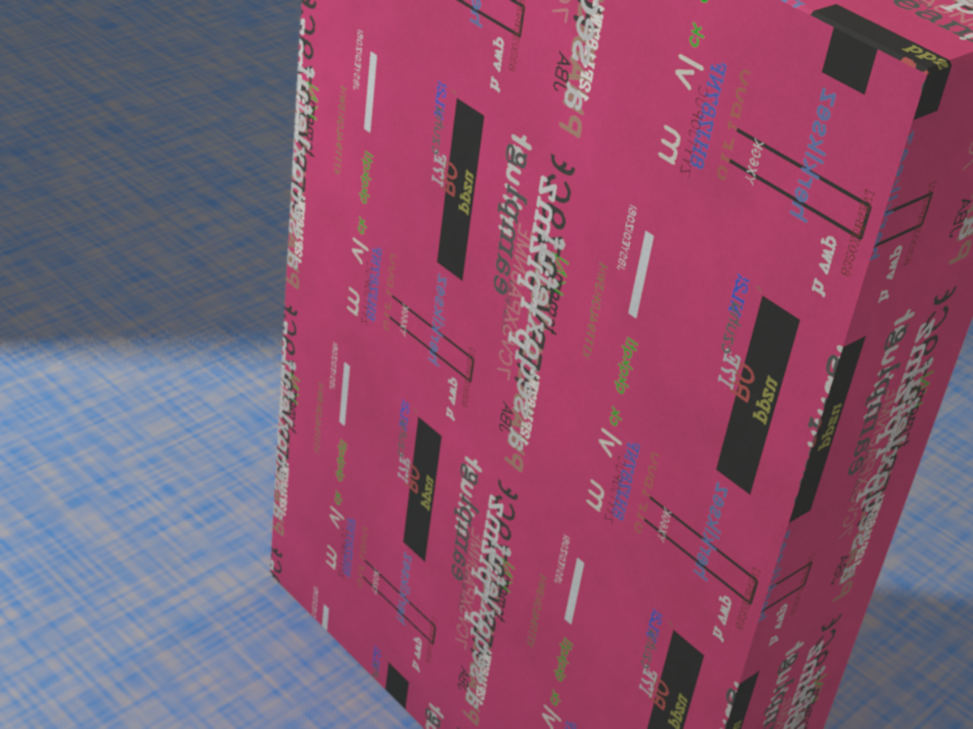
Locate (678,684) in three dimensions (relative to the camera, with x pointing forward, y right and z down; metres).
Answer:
(0.417, 0.049, 0.083)

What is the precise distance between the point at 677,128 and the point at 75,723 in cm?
28.6

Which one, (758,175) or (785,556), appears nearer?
(758,175)

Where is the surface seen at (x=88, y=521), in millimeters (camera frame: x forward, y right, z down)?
(586, -144, 57)

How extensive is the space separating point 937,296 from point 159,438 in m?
0.36

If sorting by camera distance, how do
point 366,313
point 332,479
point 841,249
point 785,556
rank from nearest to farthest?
point 841,249 → point 785,556 → point 366,313 → point 332,479

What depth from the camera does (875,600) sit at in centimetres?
60.2

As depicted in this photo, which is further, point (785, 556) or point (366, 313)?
point (366, 313)

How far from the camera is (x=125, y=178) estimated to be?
780 mm

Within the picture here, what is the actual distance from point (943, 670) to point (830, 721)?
54 mm

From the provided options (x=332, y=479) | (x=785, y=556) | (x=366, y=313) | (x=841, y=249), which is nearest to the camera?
(x=841, y=249)

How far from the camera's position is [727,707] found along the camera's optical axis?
405 mm

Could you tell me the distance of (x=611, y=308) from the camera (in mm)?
390

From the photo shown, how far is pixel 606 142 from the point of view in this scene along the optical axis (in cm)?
37.2

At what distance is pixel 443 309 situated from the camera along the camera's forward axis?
0.44 meters

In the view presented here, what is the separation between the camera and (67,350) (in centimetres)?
66.6

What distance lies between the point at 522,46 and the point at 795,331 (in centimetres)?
9.7

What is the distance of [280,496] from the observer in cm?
55.0

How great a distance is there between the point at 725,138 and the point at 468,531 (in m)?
0.17

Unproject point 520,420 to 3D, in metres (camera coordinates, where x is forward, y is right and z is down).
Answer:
(0.432, 0.009, 0.015)

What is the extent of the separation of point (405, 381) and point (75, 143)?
1.296 feet

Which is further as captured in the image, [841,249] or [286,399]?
[286,399]

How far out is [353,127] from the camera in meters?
0.45
